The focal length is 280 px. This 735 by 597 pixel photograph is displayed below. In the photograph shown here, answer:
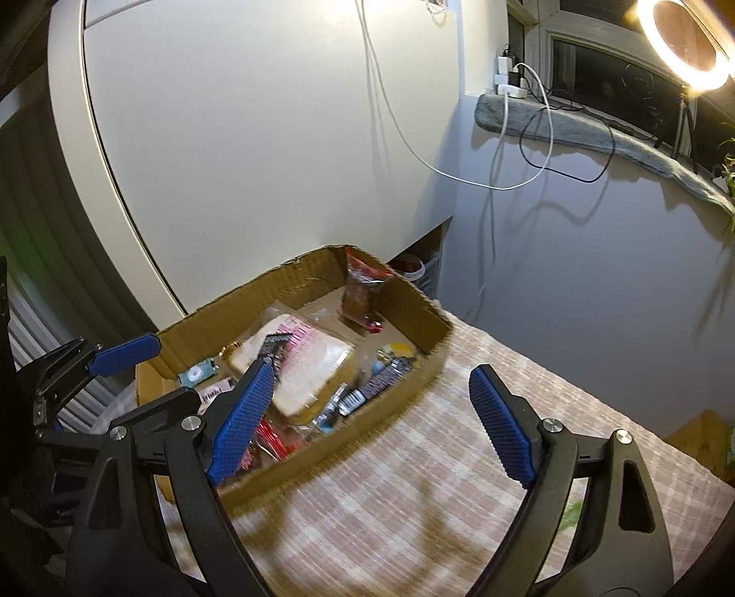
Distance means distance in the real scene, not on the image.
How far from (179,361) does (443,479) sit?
0.28 m

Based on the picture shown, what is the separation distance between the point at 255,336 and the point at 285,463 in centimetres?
12.8

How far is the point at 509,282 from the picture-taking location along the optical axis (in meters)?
0.68

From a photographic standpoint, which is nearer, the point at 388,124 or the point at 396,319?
the point at 396,319

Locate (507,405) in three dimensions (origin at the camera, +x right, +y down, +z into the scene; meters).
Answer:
(0.046, 0.039, 0.081)

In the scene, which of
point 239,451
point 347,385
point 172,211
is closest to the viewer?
point 239,451

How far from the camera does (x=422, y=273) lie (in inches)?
28.77

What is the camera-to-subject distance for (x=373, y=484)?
0.598 feet

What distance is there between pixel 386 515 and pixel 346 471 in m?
0.05

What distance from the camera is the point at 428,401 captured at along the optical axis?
0.23 metres

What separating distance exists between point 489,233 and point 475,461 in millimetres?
586

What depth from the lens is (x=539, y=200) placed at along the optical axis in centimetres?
50.9

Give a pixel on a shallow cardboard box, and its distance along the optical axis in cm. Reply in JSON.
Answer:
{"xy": [414, 368], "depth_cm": 18.5}

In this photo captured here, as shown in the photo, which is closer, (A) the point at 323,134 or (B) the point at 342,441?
(B) the point at 342,441

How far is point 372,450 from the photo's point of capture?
8.01 inches

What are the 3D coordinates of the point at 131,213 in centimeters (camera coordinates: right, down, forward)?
(-24.1, -7.8, 20.2)

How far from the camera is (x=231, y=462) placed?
0.07m

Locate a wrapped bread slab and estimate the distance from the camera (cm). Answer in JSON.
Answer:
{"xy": [313, 368], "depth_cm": 20.9}

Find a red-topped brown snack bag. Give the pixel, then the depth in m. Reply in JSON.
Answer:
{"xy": [363, 294], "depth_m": 0.264}

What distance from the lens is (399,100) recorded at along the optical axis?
391 millimetres

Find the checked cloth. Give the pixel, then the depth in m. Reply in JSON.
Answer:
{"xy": [437, 482], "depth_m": 0.178}
